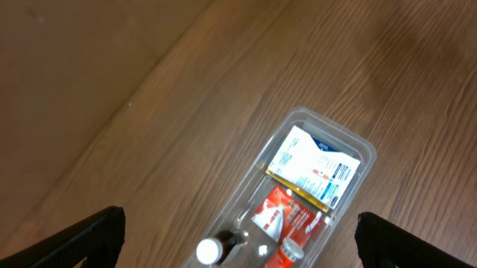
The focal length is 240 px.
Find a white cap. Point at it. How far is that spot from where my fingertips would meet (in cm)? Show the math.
Where the fingertips would meet: at (237, 220), depth ≈ 9.5 cm
White cap: at (209, 250), depth ≈ 30.3 cm
Forward = object depth − fingertip depth = 30.3 − 9.5 = 20.8 cm
Right of the fingertips ≈ -3.6 cm
Down from the fingertips ≈ 11.1 cm
Straight-line distance = √(forward² + right² + down²) = √(20.8² + (-3.6)² + 11.1²) = 23.8 cm
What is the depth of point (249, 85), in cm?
49.2
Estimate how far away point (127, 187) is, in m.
0.475
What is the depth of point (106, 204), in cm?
47.3
